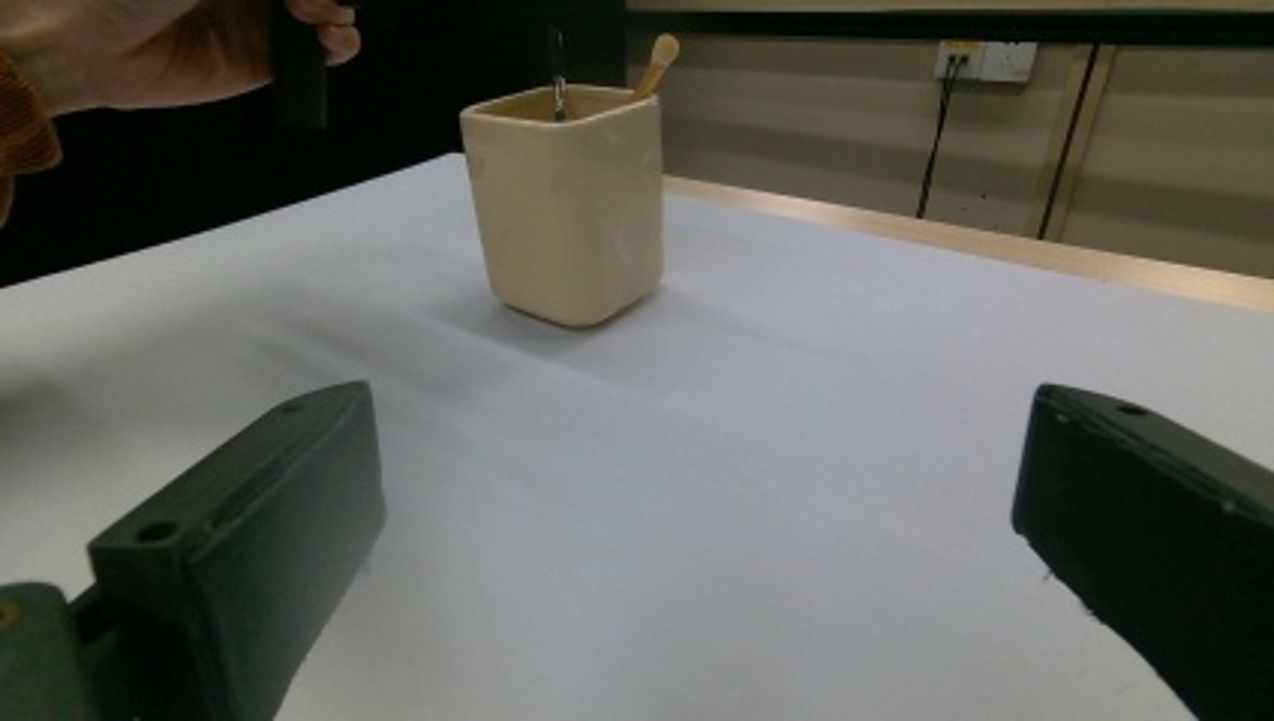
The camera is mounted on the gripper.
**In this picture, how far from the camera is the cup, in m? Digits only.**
0.310

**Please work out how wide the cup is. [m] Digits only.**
0.098

